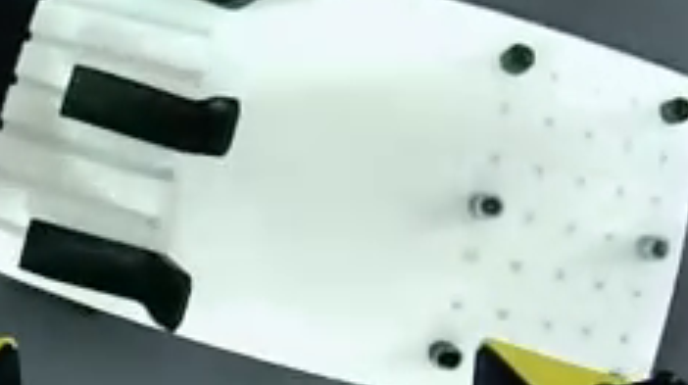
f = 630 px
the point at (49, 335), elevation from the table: 0 millimeters
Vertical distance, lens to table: 246 millimeters
